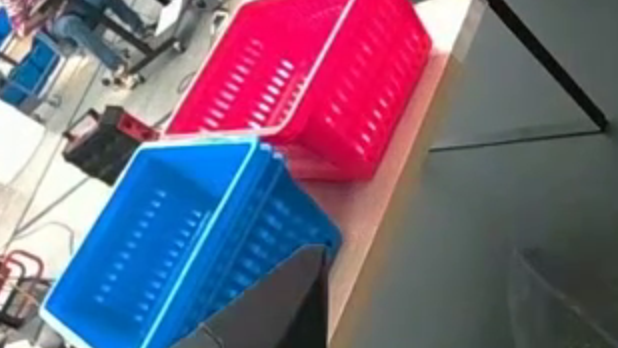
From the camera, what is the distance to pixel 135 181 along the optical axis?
395 millimetres

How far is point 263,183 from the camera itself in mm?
289

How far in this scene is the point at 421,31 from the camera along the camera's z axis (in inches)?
13.29

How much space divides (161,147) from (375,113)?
0.414ft

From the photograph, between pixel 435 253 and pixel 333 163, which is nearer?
pixel 333 163

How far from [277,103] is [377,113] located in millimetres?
122

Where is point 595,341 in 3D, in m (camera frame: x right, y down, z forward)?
(0.033, 0.019, 0.072)

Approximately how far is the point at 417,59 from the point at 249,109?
0.436 ft

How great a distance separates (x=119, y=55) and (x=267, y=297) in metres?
4.377

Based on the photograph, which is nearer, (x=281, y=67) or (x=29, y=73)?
(x=281, y=67)

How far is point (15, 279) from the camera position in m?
3.564

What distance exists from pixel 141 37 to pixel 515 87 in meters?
3.983

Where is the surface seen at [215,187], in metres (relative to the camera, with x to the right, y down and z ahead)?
(-0.054, 0.007, 0.385)

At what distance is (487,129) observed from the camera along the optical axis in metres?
0.509

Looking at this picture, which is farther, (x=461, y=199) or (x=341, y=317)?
(x=461, y=199)

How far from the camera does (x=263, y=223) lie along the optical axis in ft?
0.960

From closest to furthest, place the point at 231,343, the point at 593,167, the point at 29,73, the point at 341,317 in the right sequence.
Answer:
the point at 231,343
the point at 341,317
the point at 593,167
the point at 29,73

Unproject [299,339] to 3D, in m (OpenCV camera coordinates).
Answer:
(-0.001, 0.020, 0.078)

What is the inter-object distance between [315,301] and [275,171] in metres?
0.208

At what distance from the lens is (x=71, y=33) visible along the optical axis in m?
4.017

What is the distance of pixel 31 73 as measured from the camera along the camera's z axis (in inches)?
180.39

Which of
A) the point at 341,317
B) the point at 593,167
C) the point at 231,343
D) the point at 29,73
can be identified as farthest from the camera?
the point at 29,73

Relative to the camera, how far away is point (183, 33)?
169.72 inches
